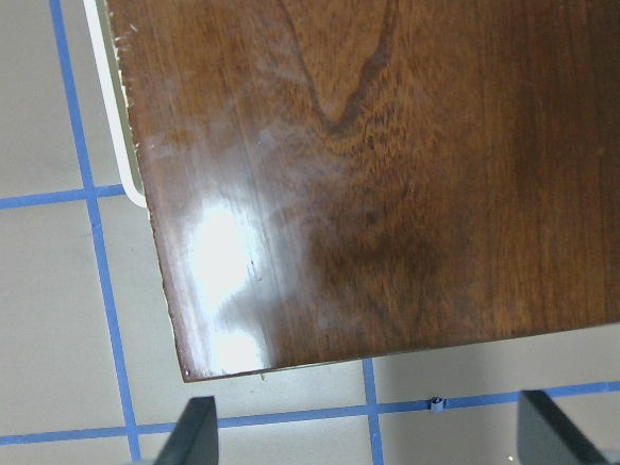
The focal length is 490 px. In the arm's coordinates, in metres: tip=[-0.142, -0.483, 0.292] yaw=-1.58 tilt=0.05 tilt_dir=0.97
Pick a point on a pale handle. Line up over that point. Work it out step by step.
Pale handle: pixel (104, 88)
Where the gripper would land: (359, 327)
Offset right in the picture ≈ -0.149 m
Offset up in the picture ≈ 0.133 m
Picture right, in the arm's axes = (cos(yaw), sin(yaw)) = (cos(-1.58), sin(-1.58)) = (-0.009, -1.000)
Picture up, in the arm's axes = (-sin(yaw), cos(yaw)) = (1.000, -0.009)
Move = offset right * picture right + offset up * picture up = -0.149 * (-0.009, -1.000) + 0.133 * (1.000, -0.009) = (0.134, 0.148) m
New position = tip + move = (-0.142, -0.483) + (0.134, 0.148) = (-0.008, -0.335) m
Length of the move = sqrt(0.134^2 + 0.148^2) = 0.200 m
Lined up already (within 0.02 m)? 0.200 >= 0.02, so no
